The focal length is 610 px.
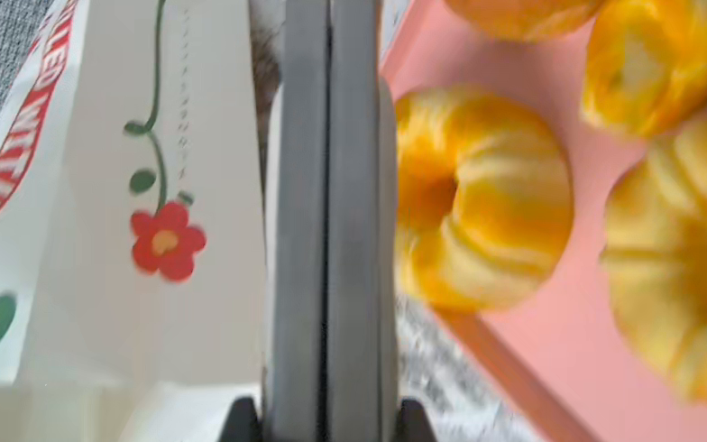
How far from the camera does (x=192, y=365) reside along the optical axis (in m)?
0.299

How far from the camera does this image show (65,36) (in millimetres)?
322

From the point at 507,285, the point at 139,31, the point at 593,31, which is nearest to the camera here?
the point at 593,31

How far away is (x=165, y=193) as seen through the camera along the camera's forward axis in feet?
1.027

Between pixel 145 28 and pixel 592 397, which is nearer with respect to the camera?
pixel 592 397

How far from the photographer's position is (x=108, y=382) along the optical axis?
272mm

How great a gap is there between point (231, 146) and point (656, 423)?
9.40 inches

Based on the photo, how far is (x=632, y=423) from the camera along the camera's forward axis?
9.43 inches

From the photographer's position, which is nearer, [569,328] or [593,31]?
[593,31]

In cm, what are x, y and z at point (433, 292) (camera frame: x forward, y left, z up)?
(25.0, -3.1, -2.4)

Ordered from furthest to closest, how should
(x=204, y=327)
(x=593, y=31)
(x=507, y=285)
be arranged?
(x=204, y=327) > (x=507, y=285) > (x=593, y=31)

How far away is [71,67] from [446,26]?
19.7 cm

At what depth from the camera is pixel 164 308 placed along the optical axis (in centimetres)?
29.5

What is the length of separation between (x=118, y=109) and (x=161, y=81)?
34 mm

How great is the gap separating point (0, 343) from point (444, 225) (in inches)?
7.10

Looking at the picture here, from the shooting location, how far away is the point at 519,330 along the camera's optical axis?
0.272m

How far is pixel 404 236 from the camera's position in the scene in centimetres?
25.7

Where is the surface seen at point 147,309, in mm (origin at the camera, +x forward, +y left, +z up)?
(290, 96, -35)

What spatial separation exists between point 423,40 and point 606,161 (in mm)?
113

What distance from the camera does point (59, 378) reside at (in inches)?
10.15

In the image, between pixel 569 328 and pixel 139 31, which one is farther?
pixel 139 31

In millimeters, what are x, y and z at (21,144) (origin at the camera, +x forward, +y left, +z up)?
(297, 166, 37)

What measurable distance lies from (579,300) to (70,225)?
0.719ft
